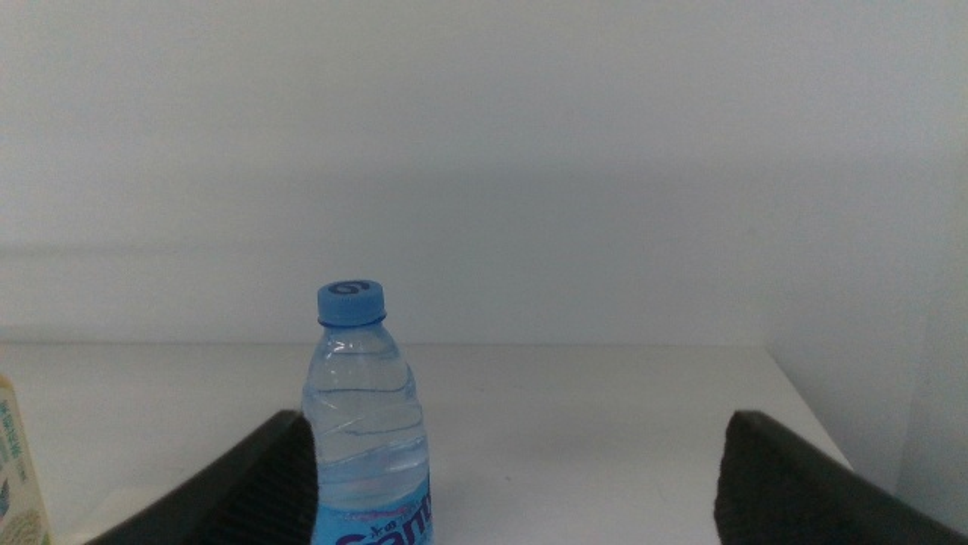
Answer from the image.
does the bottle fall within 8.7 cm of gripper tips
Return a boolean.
false
